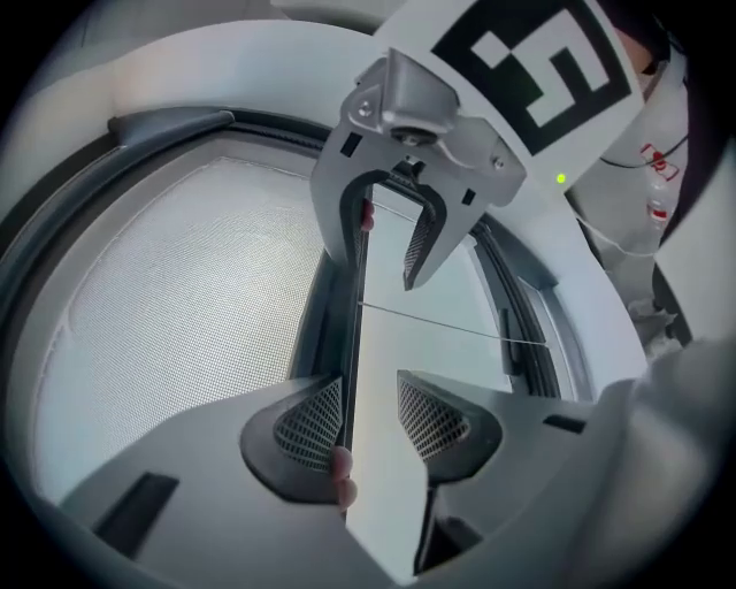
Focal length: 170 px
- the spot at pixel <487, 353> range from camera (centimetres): 27
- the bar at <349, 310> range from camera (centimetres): 13
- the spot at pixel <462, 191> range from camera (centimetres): 8
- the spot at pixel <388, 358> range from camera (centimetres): 20
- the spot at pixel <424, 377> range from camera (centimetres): 10
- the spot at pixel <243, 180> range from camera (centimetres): 27
